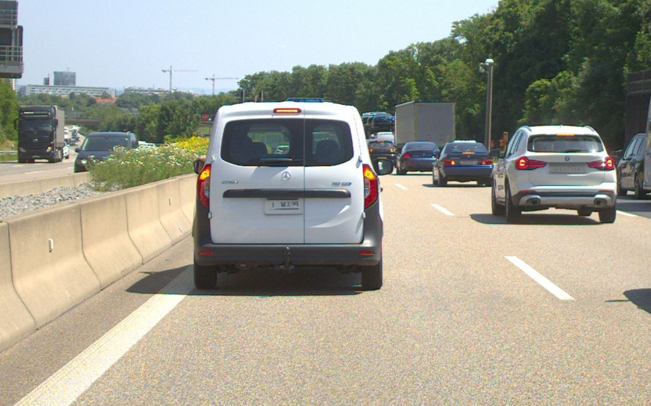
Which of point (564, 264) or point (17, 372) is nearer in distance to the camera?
point (17, 372)

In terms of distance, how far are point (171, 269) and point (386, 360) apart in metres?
7.45

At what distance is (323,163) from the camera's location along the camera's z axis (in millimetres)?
16236

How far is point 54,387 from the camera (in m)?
10.5

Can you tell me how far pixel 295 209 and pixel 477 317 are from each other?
2428 mm

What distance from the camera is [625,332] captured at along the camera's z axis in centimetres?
1340

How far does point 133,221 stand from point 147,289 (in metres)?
3.03

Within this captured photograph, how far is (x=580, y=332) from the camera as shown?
13.4 metres

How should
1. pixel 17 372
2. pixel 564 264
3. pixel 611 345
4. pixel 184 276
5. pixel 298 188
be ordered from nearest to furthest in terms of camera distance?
pixel 17 372
pixel 611 345
pixel 298 188
pixel 184 276
pixel 564 264

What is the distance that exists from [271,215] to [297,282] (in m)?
1.61

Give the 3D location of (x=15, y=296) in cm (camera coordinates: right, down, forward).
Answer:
(-219, 66, 1302)

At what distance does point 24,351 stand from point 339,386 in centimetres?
250

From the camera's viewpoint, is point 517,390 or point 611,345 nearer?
point 517,390

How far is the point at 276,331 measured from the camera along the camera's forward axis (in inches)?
529

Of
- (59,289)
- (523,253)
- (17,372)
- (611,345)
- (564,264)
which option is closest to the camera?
(17,372)

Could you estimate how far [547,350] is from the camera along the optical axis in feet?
40.2

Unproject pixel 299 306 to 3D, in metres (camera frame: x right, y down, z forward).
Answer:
(-0.22, 0.86, 15.37)

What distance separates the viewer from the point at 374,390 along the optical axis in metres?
10.4

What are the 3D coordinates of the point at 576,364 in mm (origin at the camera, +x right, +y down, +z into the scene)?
(1603, 1024, 11663)

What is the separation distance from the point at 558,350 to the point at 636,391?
1.86 meters

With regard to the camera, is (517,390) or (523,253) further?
(523,253)

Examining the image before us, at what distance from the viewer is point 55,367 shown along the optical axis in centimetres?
1134

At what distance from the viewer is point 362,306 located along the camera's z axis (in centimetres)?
1536
